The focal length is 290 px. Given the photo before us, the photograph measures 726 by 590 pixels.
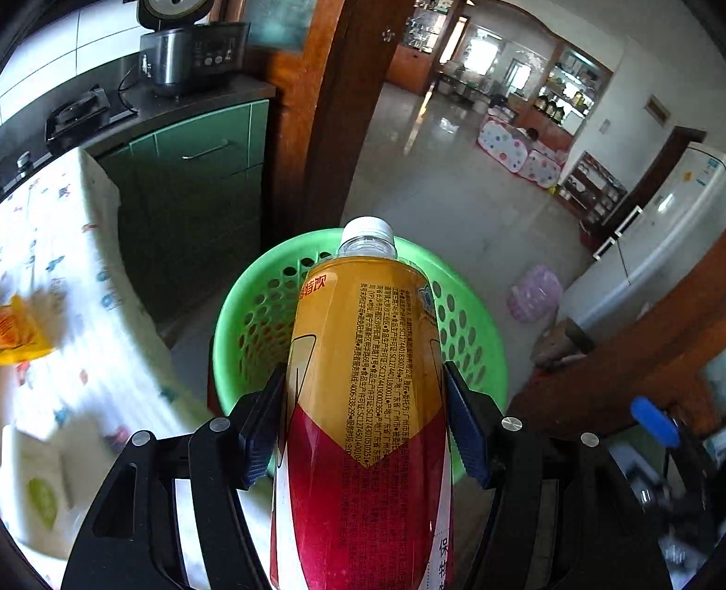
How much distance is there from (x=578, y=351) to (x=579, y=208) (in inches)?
110.32

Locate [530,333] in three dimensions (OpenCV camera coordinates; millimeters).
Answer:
(932, 214, 1399)

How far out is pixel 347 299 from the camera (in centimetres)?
10.8

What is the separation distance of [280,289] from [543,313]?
4.827 feet

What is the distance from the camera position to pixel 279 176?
0.840 m

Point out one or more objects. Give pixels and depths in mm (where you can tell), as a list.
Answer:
- tall bottle (364, 389): 90 mm
- patterned cloth (61, 273)
- green perforated basket (252, 310): 253 mm
- yellow packet (15, 333)
- white paper cup (38, 487)

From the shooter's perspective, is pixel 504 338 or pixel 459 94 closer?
pixel 504 338

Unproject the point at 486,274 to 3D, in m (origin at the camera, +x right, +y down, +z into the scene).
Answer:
(0.725, -0.118, 1.583)

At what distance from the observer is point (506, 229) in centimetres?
198.9

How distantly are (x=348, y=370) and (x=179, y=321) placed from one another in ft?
3.578

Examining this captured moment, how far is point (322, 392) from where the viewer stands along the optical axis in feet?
0.294

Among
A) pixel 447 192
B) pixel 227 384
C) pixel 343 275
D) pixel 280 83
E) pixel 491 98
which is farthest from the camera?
pixel 491 98

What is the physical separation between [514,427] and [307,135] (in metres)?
0.804

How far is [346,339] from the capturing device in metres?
0.099

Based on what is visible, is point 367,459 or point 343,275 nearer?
point 367,459

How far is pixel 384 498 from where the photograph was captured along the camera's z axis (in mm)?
70

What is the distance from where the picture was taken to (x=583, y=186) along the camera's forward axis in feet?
8.633

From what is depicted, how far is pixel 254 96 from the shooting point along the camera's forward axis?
57.0 centimetres
